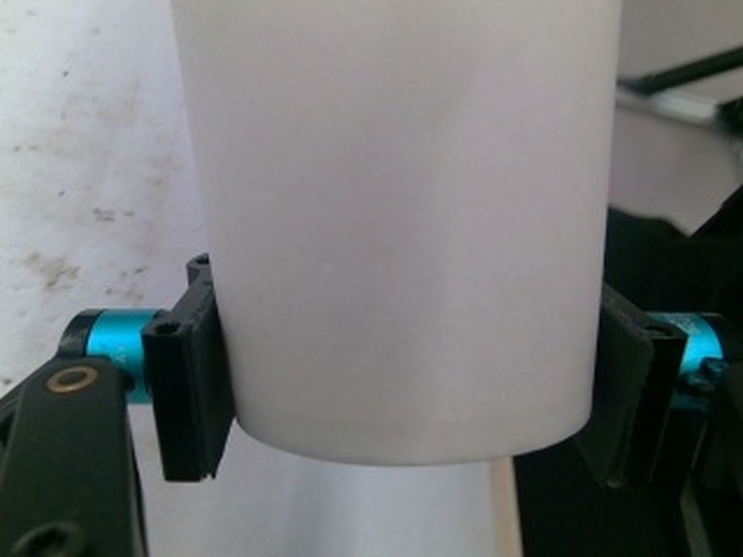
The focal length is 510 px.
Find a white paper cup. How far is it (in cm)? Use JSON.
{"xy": [398, 219], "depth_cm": 6.6}
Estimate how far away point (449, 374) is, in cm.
7.0
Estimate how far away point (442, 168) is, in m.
0.064
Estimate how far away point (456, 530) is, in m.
0.183
